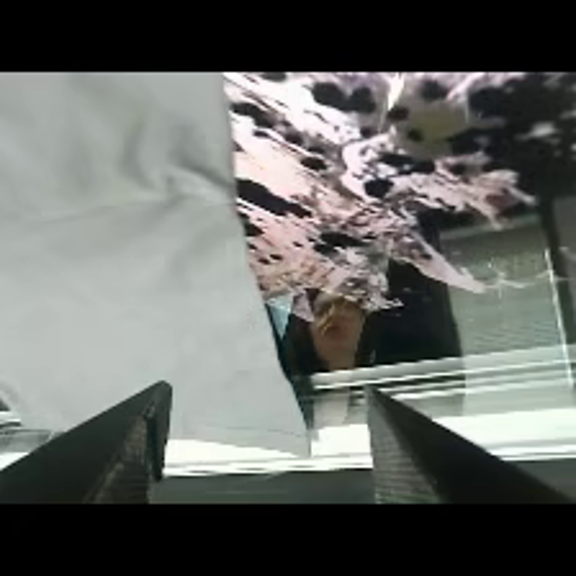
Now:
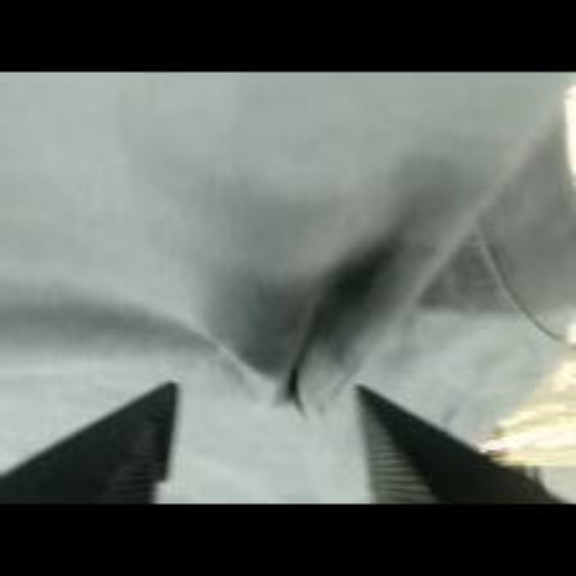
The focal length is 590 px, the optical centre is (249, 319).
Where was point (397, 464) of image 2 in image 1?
on the gripper
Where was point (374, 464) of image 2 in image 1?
on the gripper
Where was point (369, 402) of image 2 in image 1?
on the gripper
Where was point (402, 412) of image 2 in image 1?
on the gripper
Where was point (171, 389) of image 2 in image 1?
on the gripper
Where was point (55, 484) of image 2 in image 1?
on the gripper
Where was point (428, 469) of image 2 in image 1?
on the gripper
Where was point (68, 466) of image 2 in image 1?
on the gripper
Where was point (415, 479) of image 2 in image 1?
on the gripper
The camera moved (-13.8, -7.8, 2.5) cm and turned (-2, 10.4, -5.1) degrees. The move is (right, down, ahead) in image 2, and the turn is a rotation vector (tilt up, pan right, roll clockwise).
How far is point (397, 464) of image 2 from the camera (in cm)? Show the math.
Match in image 1: it moves with the camera, so can't triangulate
Depth by eye ~ 12.9 cm
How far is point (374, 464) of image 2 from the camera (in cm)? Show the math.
Match in image 1: it moves with the camera, so can't triangulate
Depth by eye ~ 14.8 cm
